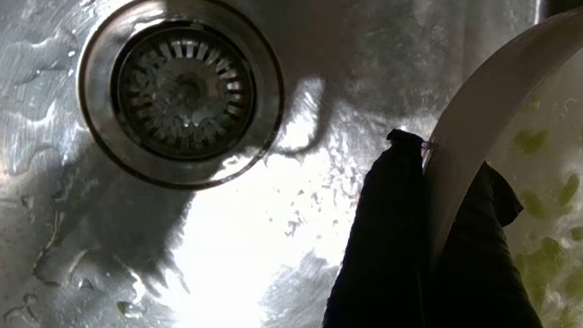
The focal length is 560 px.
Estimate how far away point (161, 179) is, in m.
0.337
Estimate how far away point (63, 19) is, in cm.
29.6
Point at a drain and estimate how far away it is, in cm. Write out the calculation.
Location: (181, 79)
Edge pixels: (79, 90), (281, 90)
Size in the image = 281 − 79 = 202 px
Actual size ≈ 11.3 cm
Distance = focal length × actual size ÷ size in the image = 560 × 11.3 ÷ 202 = 31.3 cm
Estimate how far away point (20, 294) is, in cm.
33.0
